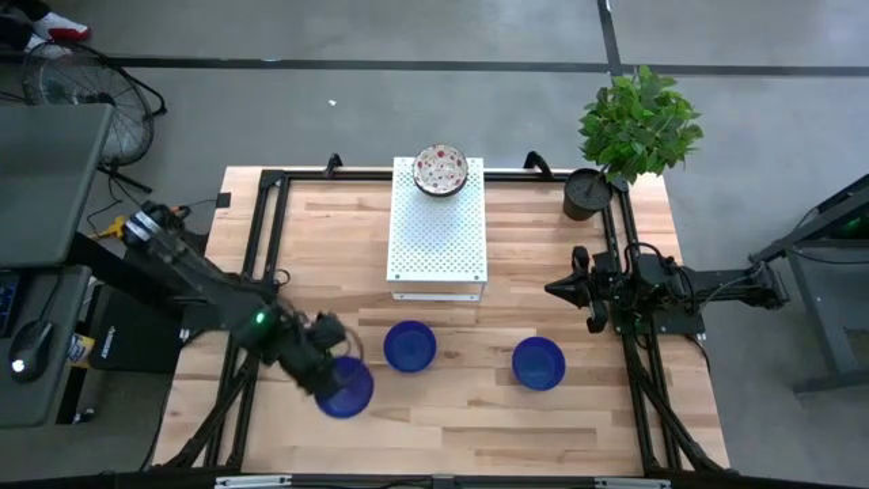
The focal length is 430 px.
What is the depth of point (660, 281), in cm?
77.5
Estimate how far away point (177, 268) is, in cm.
63.5
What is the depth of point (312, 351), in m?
0.673
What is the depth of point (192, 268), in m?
0.640
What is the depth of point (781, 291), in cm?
89.4
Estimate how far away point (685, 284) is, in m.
0.850
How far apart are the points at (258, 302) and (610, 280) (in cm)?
61.3
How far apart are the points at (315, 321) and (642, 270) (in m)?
0.601
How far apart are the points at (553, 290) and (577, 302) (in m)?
0.056
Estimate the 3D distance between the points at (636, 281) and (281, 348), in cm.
64.2
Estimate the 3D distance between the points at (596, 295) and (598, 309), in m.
0.059
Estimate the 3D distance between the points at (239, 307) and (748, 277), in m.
0.940
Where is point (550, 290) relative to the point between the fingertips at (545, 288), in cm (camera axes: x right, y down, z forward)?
1.0, 0.2, -0.6
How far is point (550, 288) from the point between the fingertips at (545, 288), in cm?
1.2
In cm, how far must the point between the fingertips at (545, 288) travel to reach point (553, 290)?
1.7
